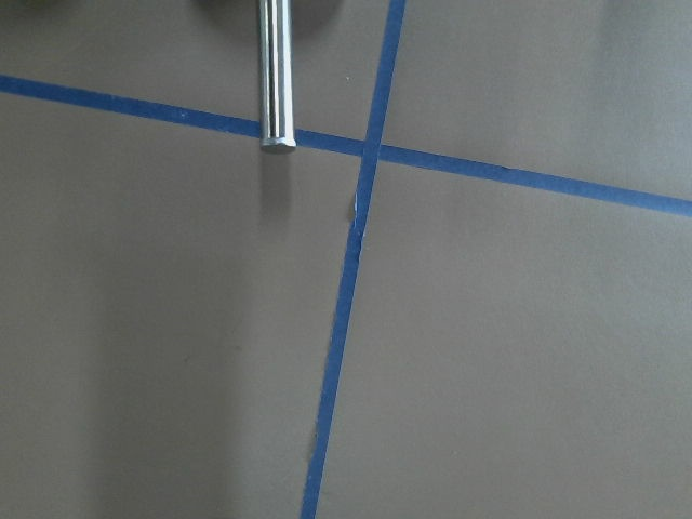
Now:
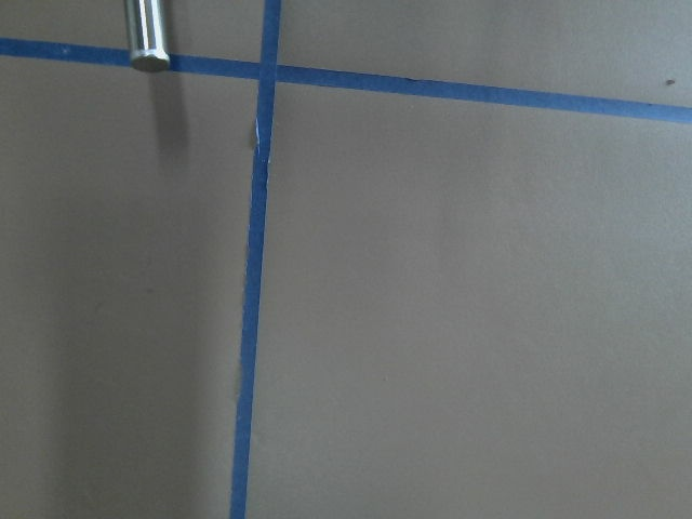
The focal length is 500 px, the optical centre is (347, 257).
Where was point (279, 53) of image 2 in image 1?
[384, 134]
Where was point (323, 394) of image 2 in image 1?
[392, 461]
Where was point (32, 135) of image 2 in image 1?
[144, 192]
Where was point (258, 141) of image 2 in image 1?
[356, 214]
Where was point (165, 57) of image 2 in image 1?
[293, 144]
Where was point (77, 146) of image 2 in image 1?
[185, 206]
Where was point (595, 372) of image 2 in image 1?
[654, 463]
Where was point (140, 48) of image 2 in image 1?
[272, 135]
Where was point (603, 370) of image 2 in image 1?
[663, 461]
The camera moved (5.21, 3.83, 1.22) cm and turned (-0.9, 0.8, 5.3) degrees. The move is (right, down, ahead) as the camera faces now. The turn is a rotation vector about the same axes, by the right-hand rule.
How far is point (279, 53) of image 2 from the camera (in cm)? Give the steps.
In image 1: (384, 134)
Lens distortion: small
With the camera's turn undone = (384, 134) rotated by (0.9, -0.8, -5.3) degrees = (365, 123)
Disparity in x = 365 - 279 = 86 px
Pixels from centre = 365 - 347 = 18 px
Depth = (focal length · move right - pixels from centre · move ahead) / disparity = (500 · 5.21 - 18 · 1.22) / 86 = (2605 - 21.96) / 86 = 2583.04 / 86 = 30.0 cm
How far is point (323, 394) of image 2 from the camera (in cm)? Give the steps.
In image 1: (392, 461)
Lens distortion: small
With the camera's turn undone = (392, 461) rotated by (0.9, -0.8, -5.3) degrees = (403, 447)
Disparity in x = 403 - 323 = 80 px
Pixels from centre = 403 - 347 = 56 px
Depth = (focal length · move right - pixels from centre · move ahead) / disparity = (500 · 5.21 - 56 · 1.22) / 80 = (2605 - 68.32) / 80 = 2536.68 / 80 = 31.7 cm
